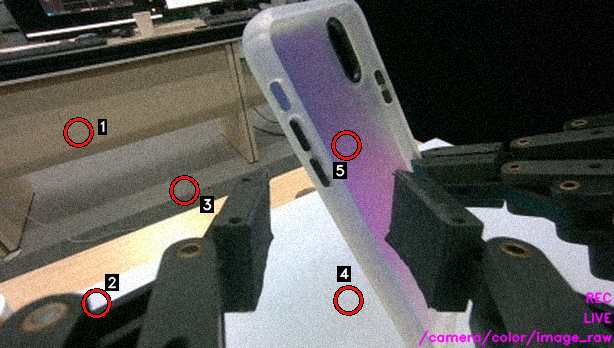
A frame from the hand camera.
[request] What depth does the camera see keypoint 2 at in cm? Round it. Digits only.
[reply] 32
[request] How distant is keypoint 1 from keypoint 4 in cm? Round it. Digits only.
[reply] 150
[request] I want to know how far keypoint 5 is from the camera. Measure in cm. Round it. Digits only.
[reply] 11
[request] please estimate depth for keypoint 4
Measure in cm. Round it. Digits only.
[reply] 30
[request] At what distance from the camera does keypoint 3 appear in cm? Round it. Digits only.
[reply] 171
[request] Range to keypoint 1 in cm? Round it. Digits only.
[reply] 135
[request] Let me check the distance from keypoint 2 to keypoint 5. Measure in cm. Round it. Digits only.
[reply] 34
